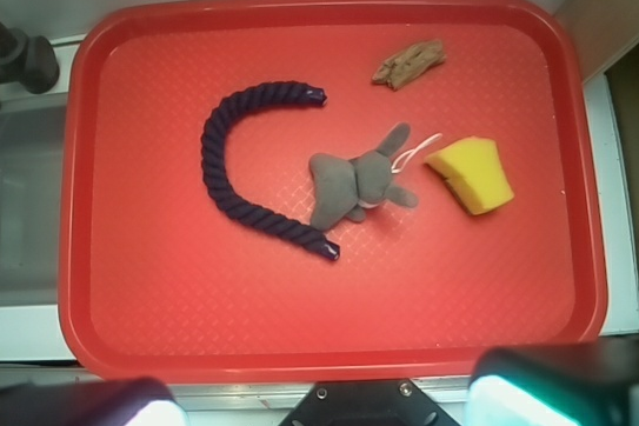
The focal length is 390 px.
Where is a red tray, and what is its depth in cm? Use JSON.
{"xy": [325, 321], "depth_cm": 29.3}
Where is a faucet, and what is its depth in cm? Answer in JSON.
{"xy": [7, 57], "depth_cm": 28.1}
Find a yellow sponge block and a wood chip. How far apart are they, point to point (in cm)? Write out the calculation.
Yellow sponge block: pixel (473, 174), depth ~ 27.6 cm
Wood chip: pixel (408, 64), depth ~ 30.4 cm
Difference in the image plane ~ 10.4 cm
Depth difference = 30.4 - 27.6 = 2.8 cm
Straight-line distance = sqrt(difference in the image plane**2 + depth difference**2) = sqrt(10.4**2 + 2.8**2) = 10.8 cm
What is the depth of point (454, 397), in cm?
29.2
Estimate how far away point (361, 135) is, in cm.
30.8
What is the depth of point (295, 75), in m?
0.312
